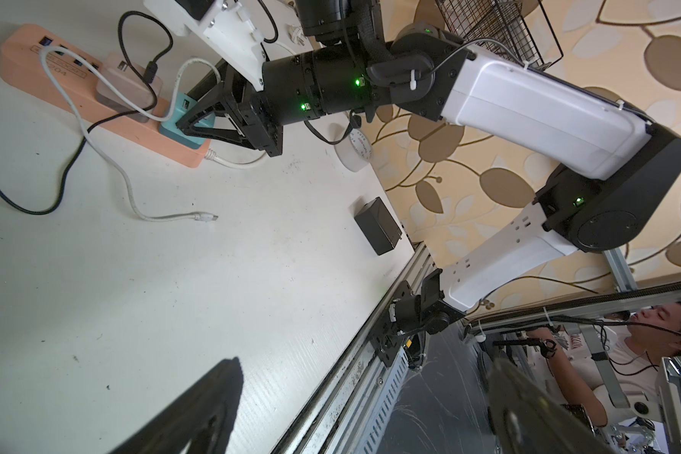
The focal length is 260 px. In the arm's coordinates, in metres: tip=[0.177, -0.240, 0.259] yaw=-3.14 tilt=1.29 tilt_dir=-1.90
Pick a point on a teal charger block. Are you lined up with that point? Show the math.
Teal charger block: at (184, 102)
Going straight down, the gripper lands at: (153, 414)
Error right in the picture ≈ -0.106 m (as if seen from straight overhead; perspective puts the point's pixel right of the landing spot)
Error up in the picture ≈ 0.259 m
Picture right, in the arm's axes = (cos(yaw), sin(yaw)) = (cos(-3.14), sin(-3.14)) = (-1.000, -0.002)
Picture up, in the arm's axes = (-sin(yaw), cos(yaw)) = (0.002, -1.000)
Move = error right × picture right + error up × picture up = -0.106 × (-1.000, -0.002) + 0.259 × (0.002, -1.000) = (0.107, -0.259) m
Goal = tip + move = (0.177, -0.240) + (0.107, -0.259) = (0.284, -0.499) m
Distance to move = √(0.107² + (-0.259)²) = 0.280 m
Lined up (within 0.02 m)? 0.280 ≥ 0.02, so no
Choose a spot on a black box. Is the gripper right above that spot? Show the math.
Black box: at (380, 227)
Going straight down, the gripper lands at: (153, 414)
Error right in the picture ≈ 0.261 m
Error up in the picture ≈ 0.317 m
Picture right, in the arm's axes = (cos(yaw), sin(yaw)) = (cos(-3.14), sin(-3.14)) = (-1.000, -0.002)
Picture up, in the arm's axes = (-sin(yaw), cos(yaw)) = (0.002, -1.000)
Move = error right × picture right + error up × picture up = 0.261 × (-1.000, -0.002) + 0.317 × (0.002, -1.000) = (-0.260, -0.318) m
Goal = tip + move = (0.177, -0.240) + (-0.260, -0.318) = (-0.083, -0.558) m
Distance to move = √((-0.260)² + (-0.318)²) = 0.411 m
Lined up (within 0.02 m)? 0.411 ≥ 0.02, so no
